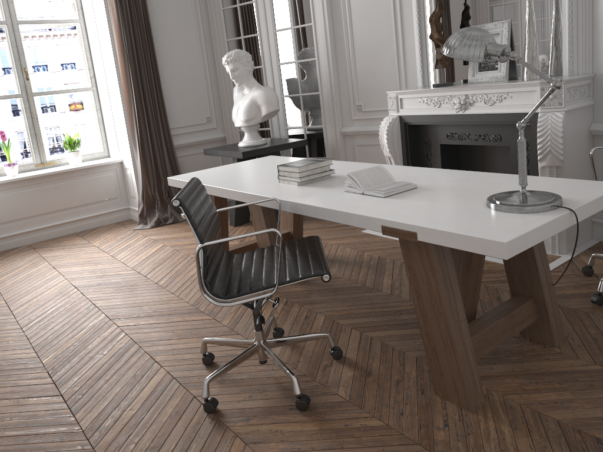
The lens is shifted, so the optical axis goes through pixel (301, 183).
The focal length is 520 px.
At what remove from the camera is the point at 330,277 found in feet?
6.81

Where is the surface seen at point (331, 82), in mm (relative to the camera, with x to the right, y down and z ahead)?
(294, -981, 5049)

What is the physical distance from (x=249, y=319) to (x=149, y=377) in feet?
2.23

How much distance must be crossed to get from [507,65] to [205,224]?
2709mm

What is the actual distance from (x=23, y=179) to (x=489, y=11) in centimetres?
453

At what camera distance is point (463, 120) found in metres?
3.81

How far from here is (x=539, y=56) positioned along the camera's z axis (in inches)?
144

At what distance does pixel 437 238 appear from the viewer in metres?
1.84

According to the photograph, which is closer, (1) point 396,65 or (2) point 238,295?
(2) point 238,295

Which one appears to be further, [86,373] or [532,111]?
[86,373]

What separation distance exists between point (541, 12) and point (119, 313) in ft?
11.4

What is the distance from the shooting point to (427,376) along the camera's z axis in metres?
2.25

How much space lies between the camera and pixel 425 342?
2105 mm

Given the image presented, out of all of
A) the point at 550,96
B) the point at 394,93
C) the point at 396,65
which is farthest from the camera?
the point at 396,65

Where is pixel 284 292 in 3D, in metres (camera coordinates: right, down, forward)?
(-0.11, 0.70, 3.33)

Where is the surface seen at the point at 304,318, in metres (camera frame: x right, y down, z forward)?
(0.01, 0.76, 2.94)

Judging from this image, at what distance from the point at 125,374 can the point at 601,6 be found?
3542 millimetres

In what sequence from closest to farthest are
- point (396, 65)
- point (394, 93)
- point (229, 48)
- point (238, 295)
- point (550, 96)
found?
1. point (238, 295)
2. point (550, 96)
3. point (394, 93)
4. point (396, 65)
5. point (229, 48)

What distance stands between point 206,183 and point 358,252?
4.36 ft

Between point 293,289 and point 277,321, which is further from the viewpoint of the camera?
point 293,289

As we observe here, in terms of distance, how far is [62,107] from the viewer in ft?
27.2

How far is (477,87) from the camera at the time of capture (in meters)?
3.65

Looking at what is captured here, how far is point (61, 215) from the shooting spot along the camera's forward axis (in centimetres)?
546
